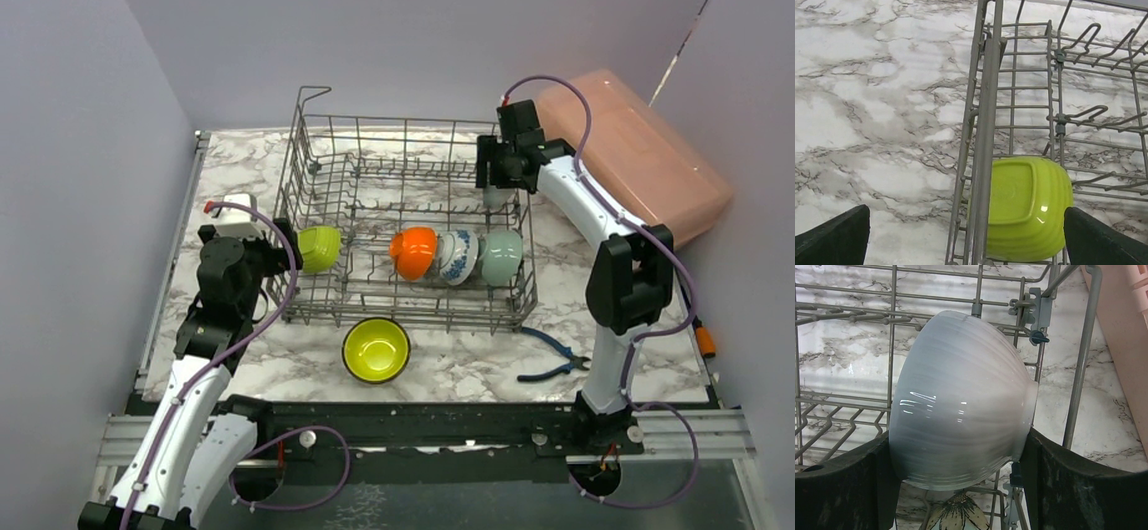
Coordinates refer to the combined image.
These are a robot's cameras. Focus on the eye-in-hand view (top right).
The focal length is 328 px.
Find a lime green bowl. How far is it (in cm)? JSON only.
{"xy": [1024, 211], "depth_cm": 27.3}
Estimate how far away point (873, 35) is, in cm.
48.7
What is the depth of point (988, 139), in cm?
17.4
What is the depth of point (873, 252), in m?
0.351
